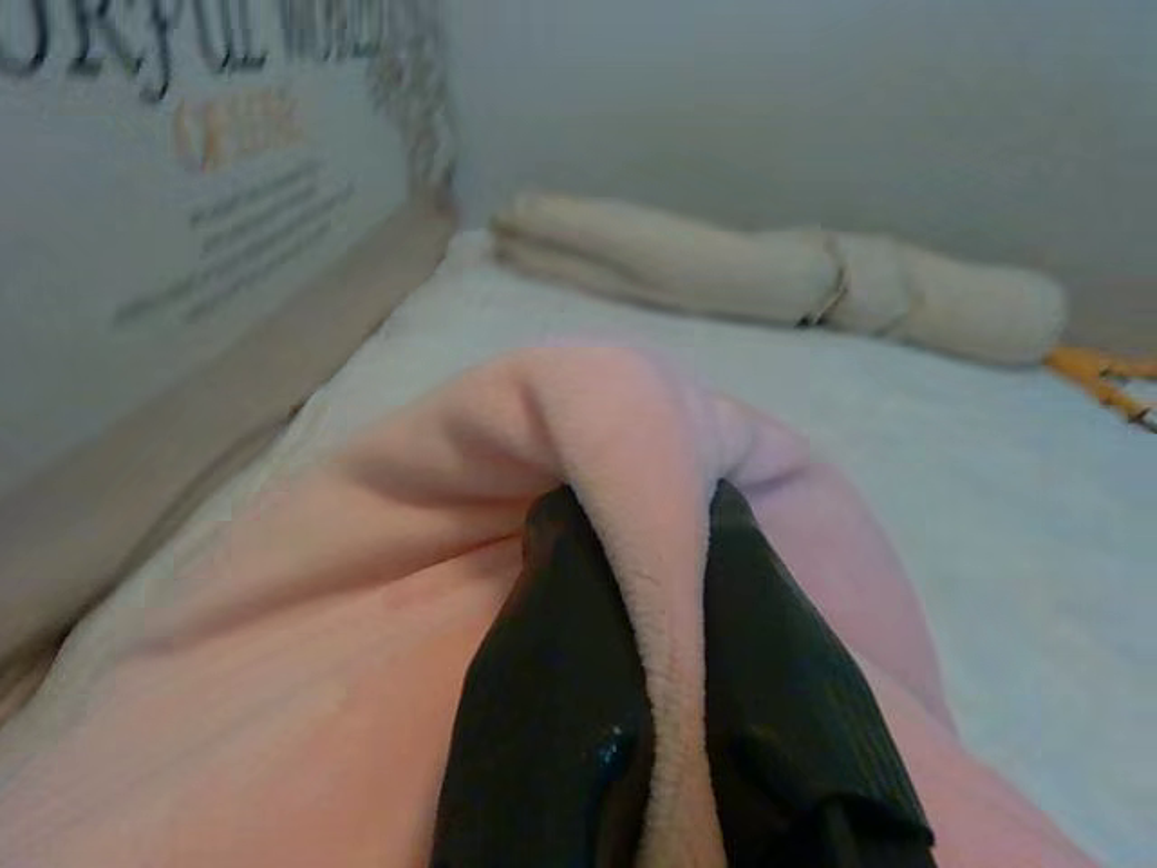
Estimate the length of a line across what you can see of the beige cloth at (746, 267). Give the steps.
True size ≈ 84.4 cm
Edge pixels: (493, 225), (1066, 321)
Size in the image = √((1066 - 493)² + (321 - 225)²) = 581 px
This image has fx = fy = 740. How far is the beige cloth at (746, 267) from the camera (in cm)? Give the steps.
Depth = focal length · true size / size in the image = 740 · 84.4 / 581 = 107.5 cm
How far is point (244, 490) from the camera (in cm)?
51.6
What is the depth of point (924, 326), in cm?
107.0
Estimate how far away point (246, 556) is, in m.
0.122
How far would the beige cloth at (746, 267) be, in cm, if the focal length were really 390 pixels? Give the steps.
Depth = focal length · true size / size in the image = 390 · 84.4 / 581 = 56.7 cm
